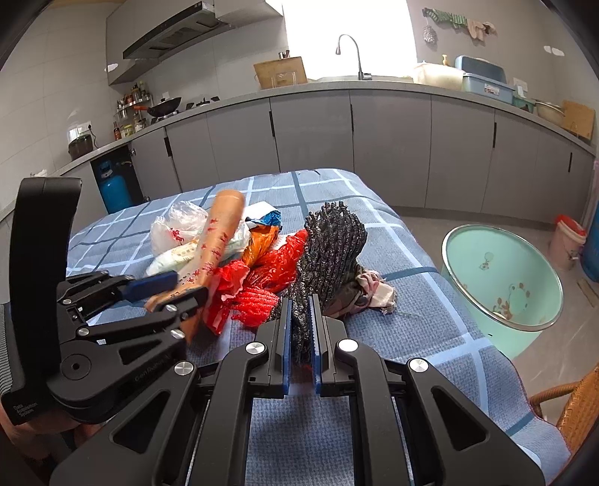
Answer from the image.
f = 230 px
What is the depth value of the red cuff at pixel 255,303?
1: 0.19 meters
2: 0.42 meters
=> 1
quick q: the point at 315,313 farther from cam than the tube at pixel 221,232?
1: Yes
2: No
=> 2
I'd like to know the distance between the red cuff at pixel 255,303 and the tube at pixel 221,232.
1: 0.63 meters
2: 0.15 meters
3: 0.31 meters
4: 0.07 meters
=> 4
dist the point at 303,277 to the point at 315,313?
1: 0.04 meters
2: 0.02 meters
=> 1
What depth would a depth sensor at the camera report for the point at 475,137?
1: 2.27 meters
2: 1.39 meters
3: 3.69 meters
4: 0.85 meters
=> 4
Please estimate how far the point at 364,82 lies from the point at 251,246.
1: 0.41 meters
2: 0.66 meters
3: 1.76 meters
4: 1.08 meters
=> 4
